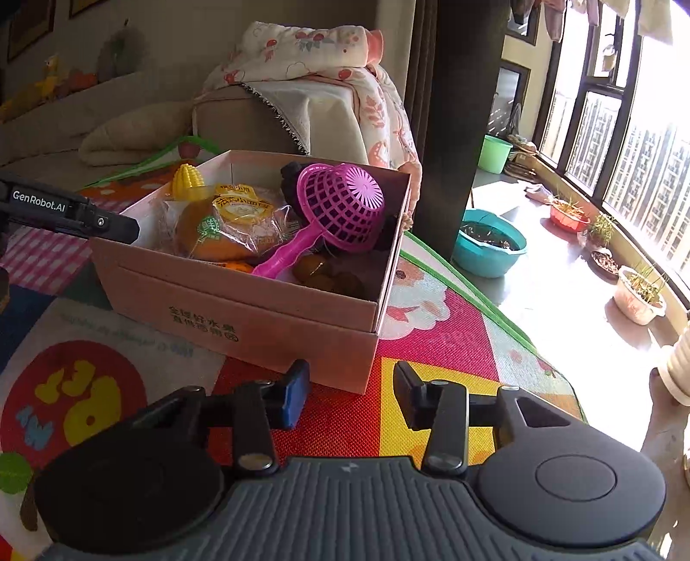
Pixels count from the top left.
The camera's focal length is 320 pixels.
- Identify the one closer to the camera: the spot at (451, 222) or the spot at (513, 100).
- the spot at (451, 222)
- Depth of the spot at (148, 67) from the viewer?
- 0.974 m
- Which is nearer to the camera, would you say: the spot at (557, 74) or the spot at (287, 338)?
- the spot at (287, 338)
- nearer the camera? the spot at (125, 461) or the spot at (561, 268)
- the spot at (125, 461)
